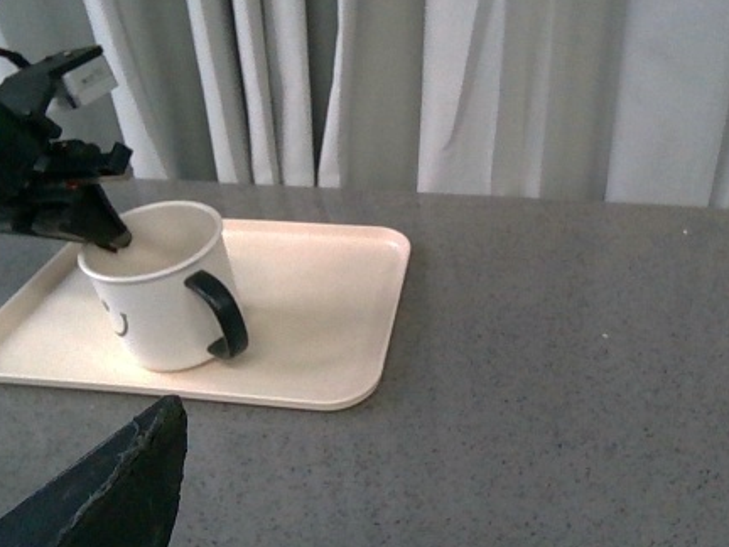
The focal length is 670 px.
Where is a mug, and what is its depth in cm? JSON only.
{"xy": [164, 286], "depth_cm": 41.3}
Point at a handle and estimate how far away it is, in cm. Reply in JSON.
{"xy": [205, 284], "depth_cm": 41.8}
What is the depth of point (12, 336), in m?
0.508
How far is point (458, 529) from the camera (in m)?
0.359
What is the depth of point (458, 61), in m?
0.598
